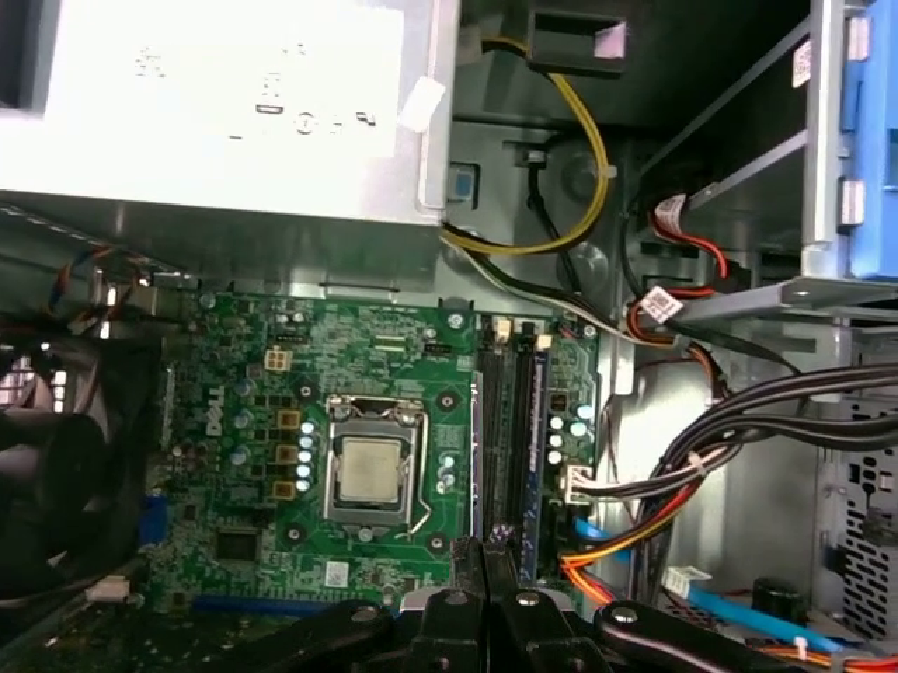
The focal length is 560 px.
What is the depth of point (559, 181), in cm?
31.7
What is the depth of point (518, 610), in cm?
10.3
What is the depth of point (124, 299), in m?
0.25
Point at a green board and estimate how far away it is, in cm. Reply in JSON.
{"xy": [260, 365], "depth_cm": 29.2}
